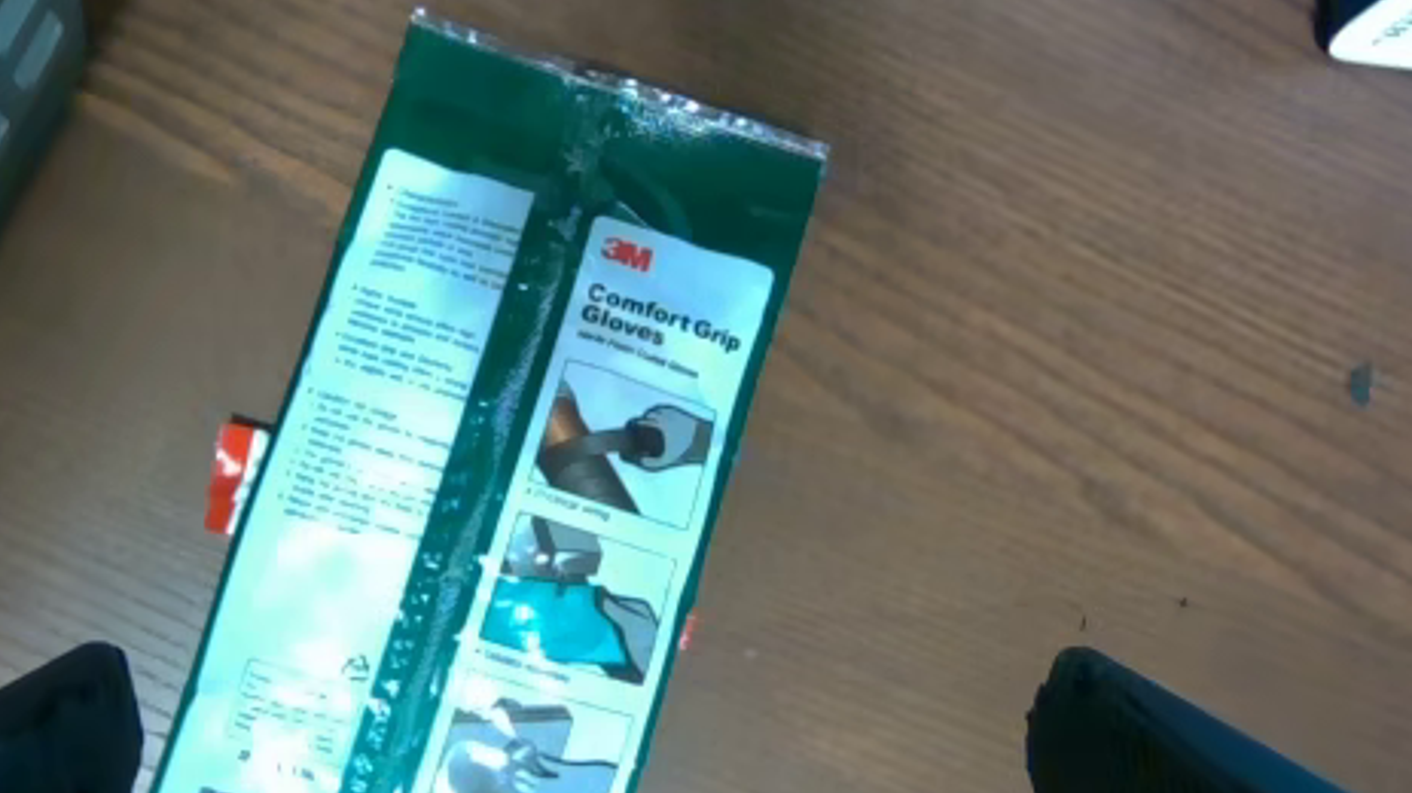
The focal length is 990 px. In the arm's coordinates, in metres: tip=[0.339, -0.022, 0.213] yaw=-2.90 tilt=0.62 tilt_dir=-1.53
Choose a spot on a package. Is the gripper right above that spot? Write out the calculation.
Package: at (410, 736)
Going straight down, the gripper lands at: (474, 570)
Gap right in the picture ≈ -0.017 m
Gap up in the picture ≈ -0.047 m
Picture right, in the arm's axes = (cos(yaw), sin(yaw)) = (cos(-2.90), sin(-2.90)) = (-0.971, -0.239)
Picture up, in the arm's axes = (-sin(yaw), cos(yaw)) = (0.239, -0.971)
Move = gap right * picture right + gap up * picture up = -0.017 * (-0.971, -0.239) + (-0.047) * (0.239, -0.971) = (0.005, 0.050) m
Target = tip + move = (0.339, -0.022) + (0.005, 0.050) = (0.344, 0.028) m
Length of the move = sqrt(0.005^2 + 0.050^2) = 0.050 m
Lined up (within 0.02 m)? 0.050 >= 0.02, so no
